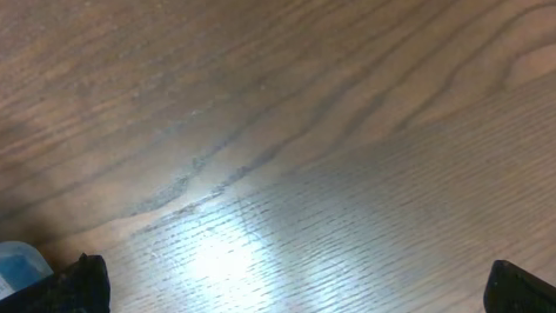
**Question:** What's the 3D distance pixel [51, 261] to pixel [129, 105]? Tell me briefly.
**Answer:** Estimated: 12.6 centimeters.

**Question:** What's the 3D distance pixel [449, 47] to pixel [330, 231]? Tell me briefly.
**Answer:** Estimated: 14.3 centimeters.

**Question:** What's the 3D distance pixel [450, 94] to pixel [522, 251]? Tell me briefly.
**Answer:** Estimated: 13.8 centimeters.

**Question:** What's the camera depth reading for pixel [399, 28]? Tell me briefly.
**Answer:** Maybe 22.6 centimeters.

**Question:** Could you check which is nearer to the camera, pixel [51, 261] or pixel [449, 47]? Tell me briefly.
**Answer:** Pixel [449, 47] is nearer.

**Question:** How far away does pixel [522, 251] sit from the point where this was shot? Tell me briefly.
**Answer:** It's roughly 27.8 centimeters from the lens.

